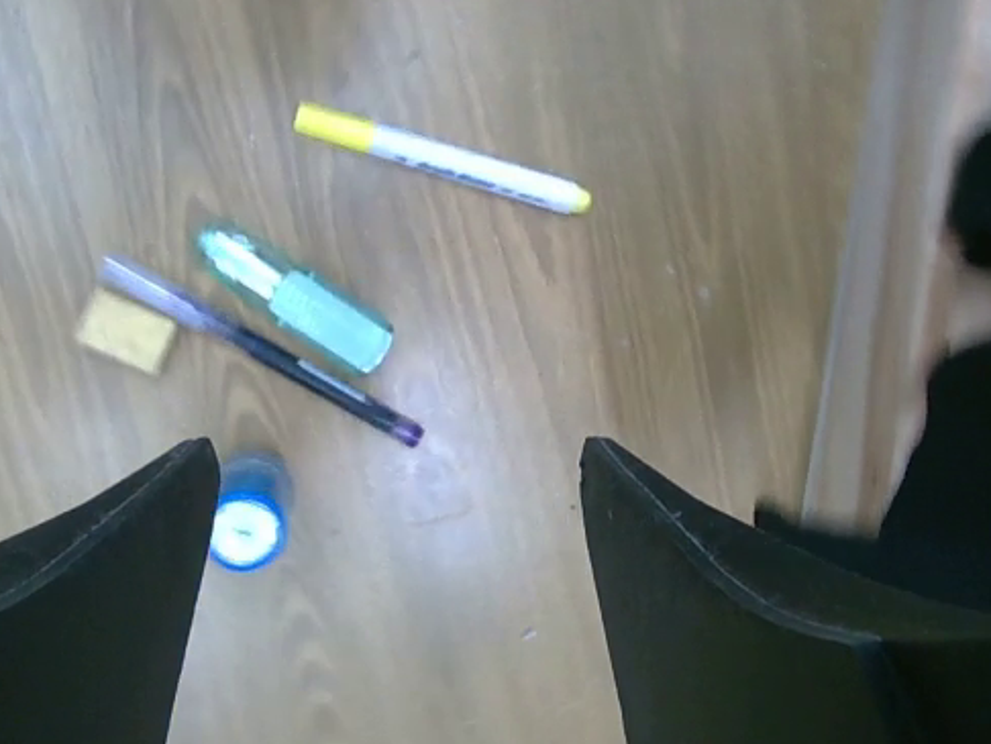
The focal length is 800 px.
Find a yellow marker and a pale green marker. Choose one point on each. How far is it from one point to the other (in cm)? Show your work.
Yellow marker: at (518, 184), depth ≈ 32.8 cm
Pale green marker: at (306, 302), depth ≈ 31.0 cm
Offset across the image ≈ 9.8 cm
Depth offset = 32.8 - 31.0 = 1.8 cm
Straight-line distance = √(offset across the image² + depth offset²) = √(9.8² + 1.8²) = 10.0 cm
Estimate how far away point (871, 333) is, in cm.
33.5
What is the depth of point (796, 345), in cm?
36.1
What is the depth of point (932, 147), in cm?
31.3
